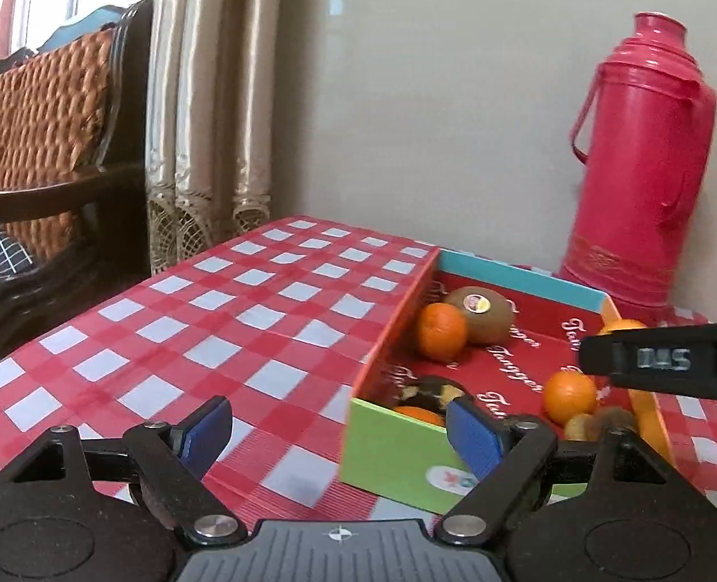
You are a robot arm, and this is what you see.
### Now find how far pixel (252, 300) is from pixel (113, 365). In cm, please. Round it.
14

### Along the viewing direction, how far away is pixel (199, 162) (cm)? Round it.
58

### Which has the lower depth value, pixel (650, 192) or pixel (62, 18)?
pixel (650, 192)

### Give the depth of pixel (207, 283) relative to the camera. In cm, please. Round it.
40

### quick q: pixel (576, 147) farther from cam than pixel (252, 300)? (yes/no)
yes

